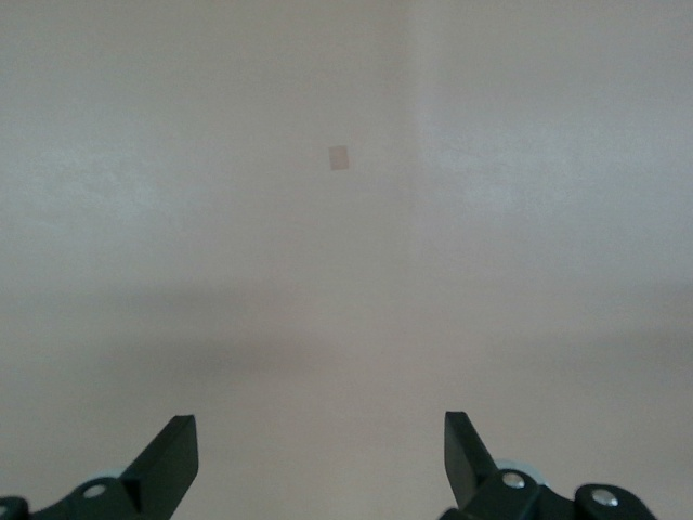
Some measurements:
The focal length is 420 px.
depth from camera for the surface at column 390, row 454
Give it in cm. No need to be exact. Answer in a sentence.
It's roughly 58cm from the lens.
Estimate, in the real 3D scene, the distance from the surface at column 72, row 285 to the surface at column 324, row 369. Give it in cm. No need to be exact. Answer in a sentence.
They're about 36cm apart.
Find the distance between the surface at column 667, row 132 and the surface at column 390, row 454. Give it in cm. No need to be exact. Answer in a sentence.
I get 56cm.
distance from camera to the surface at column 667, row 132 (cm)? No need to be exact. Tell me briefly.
Close to 53cm.
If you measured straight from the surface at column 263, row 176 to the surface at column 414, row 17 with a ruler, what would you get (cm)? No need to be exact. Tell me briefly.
~27cm
